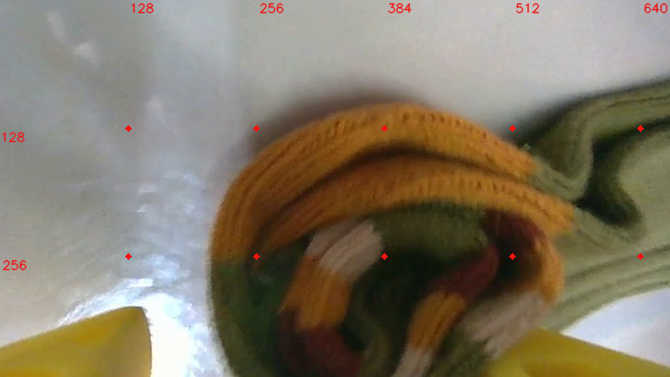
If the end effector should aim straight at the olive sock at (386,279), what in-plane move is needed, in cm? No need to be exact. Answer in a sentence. Jog 1 centimetre right and 2 centimetres up.
